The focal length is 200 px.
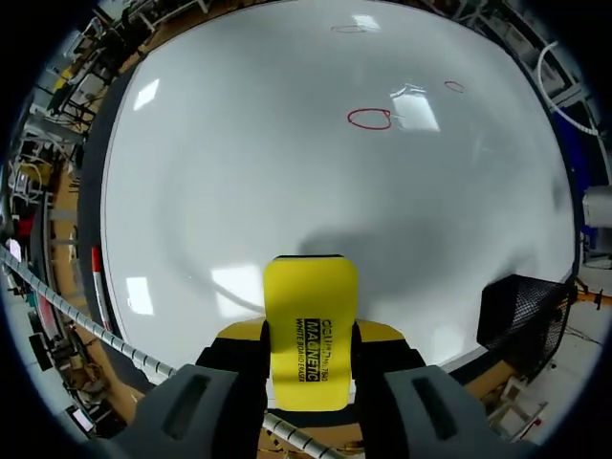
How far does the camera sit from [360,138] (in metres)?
0.154

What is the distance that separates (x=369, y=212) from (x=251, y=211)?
0.093m

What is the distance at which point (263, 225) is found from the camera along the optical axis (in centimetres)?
15.6

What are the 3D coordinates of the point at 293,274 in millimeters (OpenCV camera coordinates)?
(-8, 19, 94)

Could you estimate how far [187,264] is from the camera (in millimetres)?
159

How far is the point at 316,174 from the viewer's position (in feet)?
0.509

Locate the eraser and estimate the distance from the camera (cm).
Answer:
(311, 316), 9.1 cm

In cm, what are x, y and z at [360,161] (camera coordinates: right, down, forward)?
(4.1, -6.0, 15.4)

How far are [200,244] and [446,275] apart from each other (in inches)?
8.70

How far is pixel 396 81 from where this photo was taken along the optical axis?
0.154 m

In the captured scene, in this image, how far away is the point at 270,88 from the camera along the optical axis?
159 mm

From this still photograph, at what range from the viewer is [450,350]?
0.484ft

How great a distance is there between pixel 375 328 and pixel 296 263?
0.164 feet

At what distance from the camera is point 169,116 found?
163 mm

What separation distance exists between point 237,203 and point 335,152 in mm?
90

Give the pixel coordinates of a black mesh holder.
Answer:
(516, 306)
